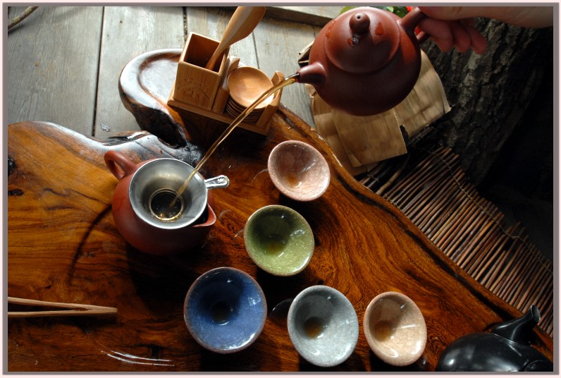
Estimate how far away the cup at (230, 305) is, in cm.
39.0
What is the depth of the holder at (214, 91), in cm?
48.5
